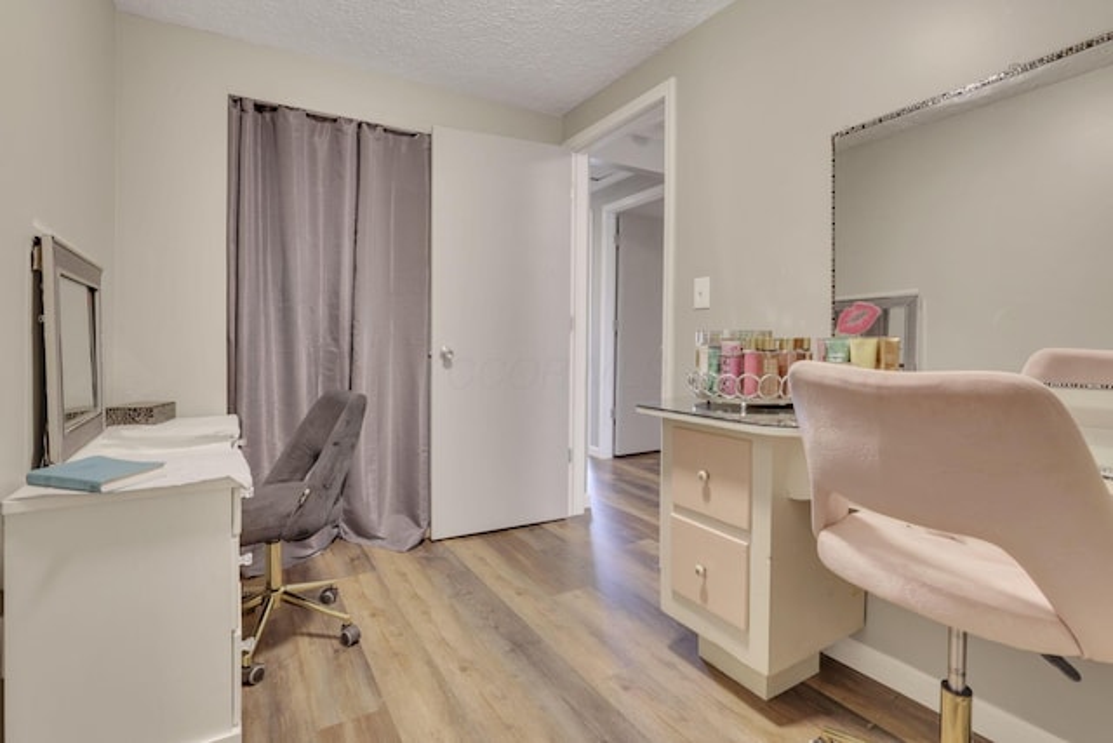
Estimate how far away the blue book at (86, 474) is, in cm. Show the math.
Opposite edges: (30, 471), (154, 470)
True span ≈ 28.1 cm
Span in pixels = √((154 - 30)² + (471 - 470)²) = 124 px
Focal length ≈ 510 px
Distance from the camera = focal length × true span / span in pixels = 510 × 28.1 / 124 = 115.6 cm
